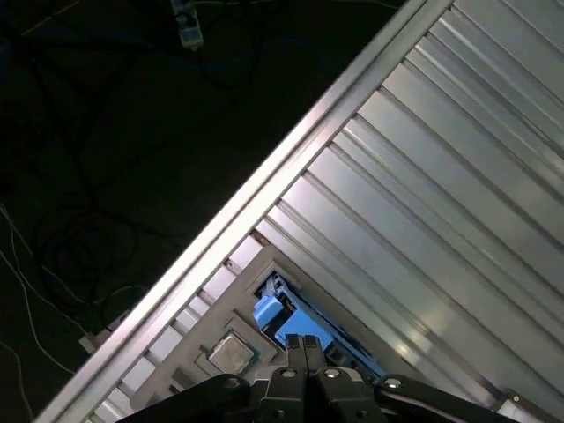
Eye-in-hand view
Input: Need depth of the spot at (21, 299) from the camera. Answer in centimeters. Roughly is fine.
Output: About 116 cm.
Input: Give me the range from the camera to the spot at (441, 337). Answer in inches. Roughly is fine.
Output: About 14 in.
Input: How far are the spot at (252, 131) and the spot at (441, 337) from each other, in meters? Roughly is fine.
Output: About 0.98 m.
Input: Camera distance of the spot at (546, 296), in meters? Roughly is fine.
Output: About 0.36 m.
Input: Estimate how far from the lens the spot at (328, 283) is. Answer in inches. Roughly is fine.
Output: About 14 in.
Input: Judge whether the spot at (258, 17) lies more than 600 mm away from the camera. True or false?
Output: True.
